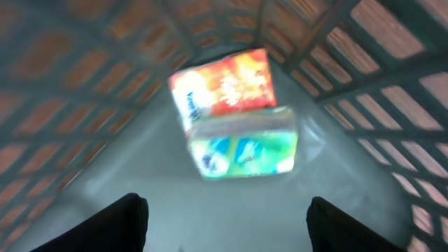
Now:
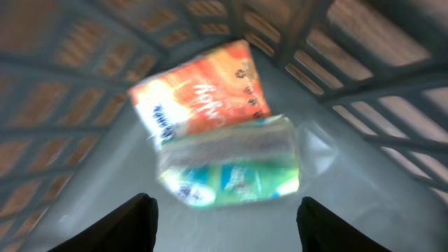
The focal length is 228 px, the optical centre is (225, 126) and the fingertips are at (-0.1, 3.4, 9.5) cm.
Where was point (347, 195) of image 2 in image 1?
[329, 178]
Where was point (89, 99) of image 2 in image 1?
[141, 80]
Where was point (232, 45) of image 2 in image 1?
[255, 51]
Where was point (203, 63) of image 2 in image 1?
[230, 62]
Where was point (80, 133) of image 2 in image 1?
[124, 107]
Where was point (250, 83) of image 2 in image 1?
[264, 81]
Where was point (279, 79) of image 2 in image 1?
[285, 82]
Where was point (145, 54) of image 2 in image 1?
[185, 51]
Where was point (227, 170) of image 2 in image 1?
[243, 144]
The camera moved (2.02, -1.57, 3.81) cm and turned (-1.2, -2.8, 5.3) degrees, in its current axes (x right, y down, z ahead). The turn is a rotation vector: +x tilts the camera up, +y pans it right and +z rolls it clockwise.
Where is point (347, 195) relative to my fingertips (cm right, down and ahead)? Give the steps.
Same point in image 1: (329, 178)
Lens distortion: small
Corrected for the turn = (329, 178) rotated by (1.2, 2.8, -5.3) degrees = (347, 164)
Disparity in y = 164 - 195 = -31 px
Pixels from centre = 164 - 126 = 38 px
Depth = (focal length × move down - pixels from centre × move ahead) / disparity = (228 × (-1.57) - 38 × 3.81) / (-31) = (-357.96 - 144.78) / (-31) = -502.74 / (-31) = 16.2 cm
Right of the camera = (x - centre x) × depth / focal length = (347 - 225) × 16.2 / 228 = 8.7 cm
Down from the camera = (y - centre y) × depth / focal length = (195 - 126) × 16.2 / 228 = 4.9 cm
Offset = (right, down, depth) - fingertips = (8.7, 4.9, 16.2) - (-0.1, 3.4, 9.5) = (8.8, 1.5, 6.7) cm
Between the fingers? no
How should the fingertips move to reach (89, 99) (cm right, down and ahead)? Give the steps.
Same point in image 1: (141, 80)
Lens distortion: small
Corrected for the turn = (141, 80) rotated by (1.2, 2.8, -5.3) degrees = (149, 83)
Disparity in x = 149 - 89 = 60 px
Pixels from centre = 149 - 225 = -76 px
Depth = (focal length × move right - pixels from centre × move ahead) / disparity = (228 × 2.02 - (-76) × 3.81) / 60 = (460.56 - (-289.56)) / 60 = 750.12 / 60 = 12.5 cm
Right of the camera = (x - centre x) × depth / focal length = (89 - 225) × 12.5 / 228 = -7.5 cm
Down from the camera = (y - centre y) × depth / focal length = (99 - 126) × 12.5 / 228 = -1.5 cm
Offset = (right, down, depth) - fingertips = (-7.5, -1.5, 12.5) - (-0.1, 3.4, 9.5) = (-7.4, -4.9, 3.0) cm
Between the fingers? no
